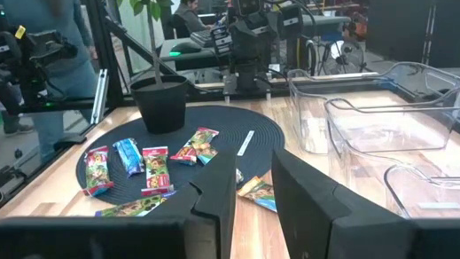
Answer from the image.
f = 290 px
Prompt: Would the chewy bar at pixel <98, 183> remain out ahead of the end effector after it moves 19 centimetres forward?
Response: yep

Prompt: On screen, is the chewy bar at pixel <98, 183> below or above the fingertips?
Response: below

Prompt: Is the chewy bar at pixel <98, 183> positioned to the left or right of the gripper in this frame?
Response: left

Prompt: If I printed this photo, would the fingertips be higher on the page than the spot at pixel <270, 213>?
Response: yep

